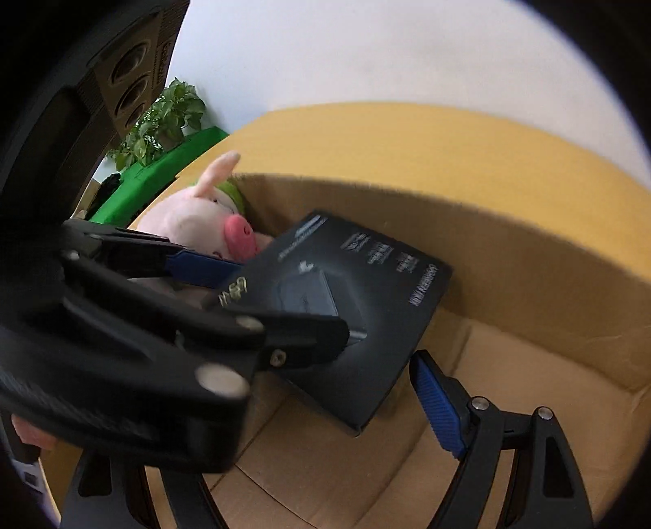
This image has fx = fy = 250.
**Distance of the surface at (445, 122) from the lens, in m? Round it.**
0.36 m

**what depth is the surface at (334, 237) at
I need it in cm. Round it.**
16 cm

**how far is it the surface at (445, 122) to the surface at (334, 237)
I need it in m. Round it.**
0.40 m

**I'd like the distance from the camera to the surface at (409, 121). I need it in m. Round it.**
0.38 m

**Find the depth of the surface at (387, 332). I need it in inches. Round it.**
5 in

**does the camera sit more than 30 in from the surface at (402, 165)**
No

